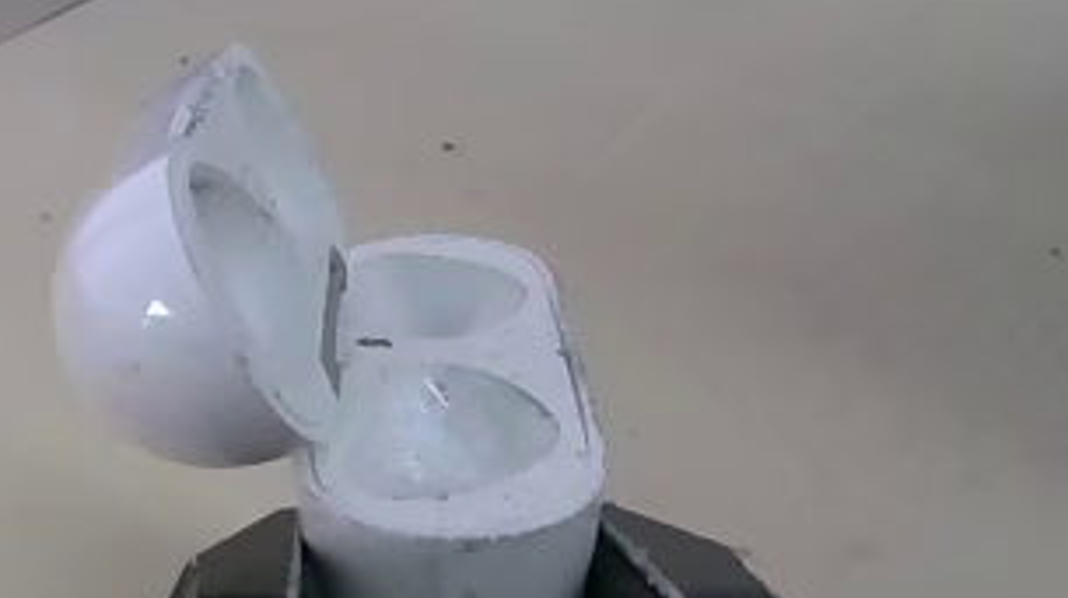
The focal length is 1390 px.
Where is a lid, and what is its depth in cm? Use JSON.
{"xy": [253, 197], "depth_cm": 9.5}
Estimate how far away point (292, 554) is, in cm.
8.4
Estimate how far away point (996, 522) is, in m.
0.188
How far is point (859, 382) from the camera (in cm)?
21.2
